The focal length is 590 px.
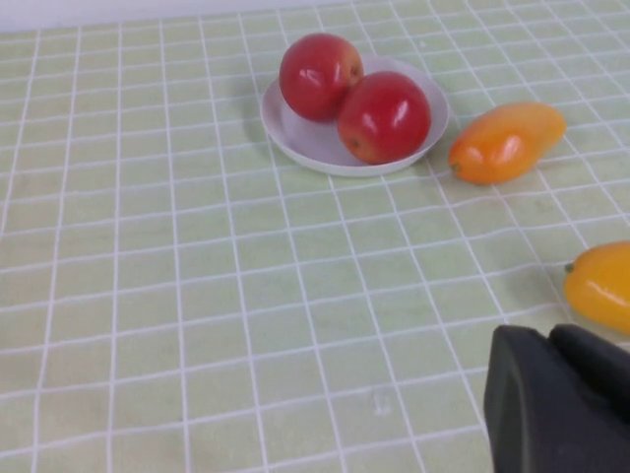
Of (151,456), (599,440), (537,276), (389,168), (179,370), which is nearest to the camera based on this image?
(599,440)

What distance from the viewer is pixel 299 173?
553mm

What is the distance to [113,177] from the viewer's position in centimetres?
55.7

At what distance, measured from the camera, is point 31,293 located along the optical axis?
1.542ft

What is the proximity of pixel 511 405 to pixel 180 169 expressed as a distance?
1.670 feet

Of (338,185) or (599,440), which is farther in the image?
(338,185)

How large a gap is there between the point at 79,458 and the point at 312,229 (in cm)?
24.5

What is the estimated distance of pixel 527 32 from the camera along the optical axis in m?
0.702

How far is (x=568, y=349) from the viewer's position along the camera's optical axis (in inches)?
3.91

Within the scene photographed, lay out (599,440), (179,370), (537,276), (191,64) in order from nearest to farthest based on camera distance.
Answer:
(599,440), (179,370), (537,276), (191,64)

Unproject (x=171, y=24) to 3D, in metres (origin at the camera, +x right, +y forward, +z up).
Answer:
(-0.172, 0.738, 0.272)

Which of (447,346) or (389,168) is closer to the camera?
(447,346)

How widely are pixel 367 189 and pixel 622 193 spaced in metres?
0.221

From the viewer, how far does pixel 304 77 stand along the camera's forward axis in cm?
54.6

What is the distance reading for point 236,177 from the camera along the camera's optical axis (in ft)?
1.809

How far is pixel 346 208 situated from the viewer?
1.710 feet

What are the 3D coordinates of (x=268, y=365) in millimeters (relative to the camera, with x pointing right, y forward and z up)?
(-30, 421, -85)

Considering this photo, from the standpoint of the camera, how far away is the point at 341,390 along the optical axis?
0.406m

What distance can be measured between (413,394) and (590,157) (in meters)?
0.304

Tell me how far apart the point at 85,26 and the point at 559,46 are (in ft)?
1.858

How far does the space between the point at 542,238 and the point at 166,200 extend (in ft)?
1.066

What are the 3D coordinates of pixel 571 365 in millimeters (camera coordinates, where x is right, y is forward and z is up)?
(41, 94, -19)

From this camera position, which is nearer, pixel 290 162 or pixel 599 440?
pixel 599 440
